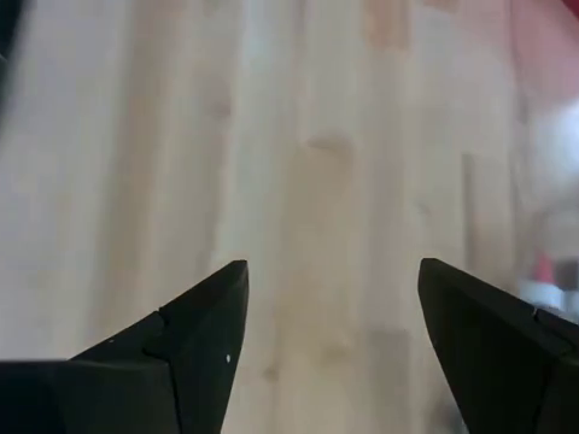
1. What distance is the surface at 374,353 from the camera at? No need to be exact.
26 cm.
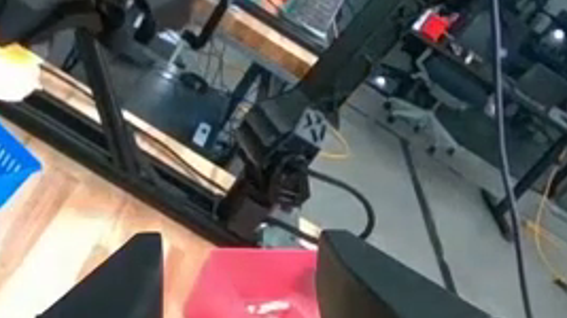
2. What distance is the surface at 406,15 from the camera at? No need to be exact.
68 cm.
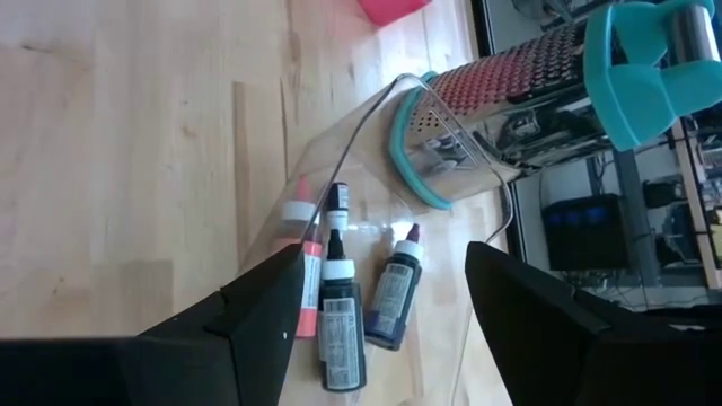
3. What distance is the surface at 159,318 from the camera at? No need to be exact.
23 cm.
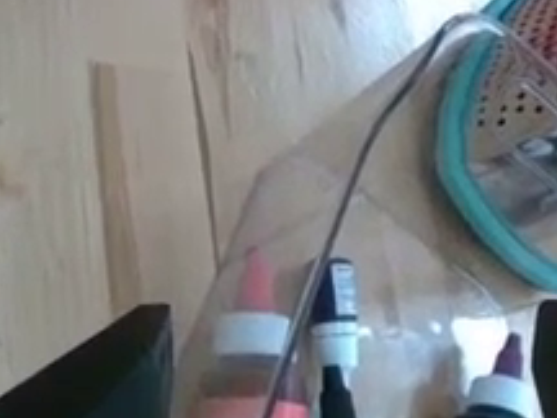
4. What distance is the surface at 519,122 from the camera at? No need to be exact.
36 cm.
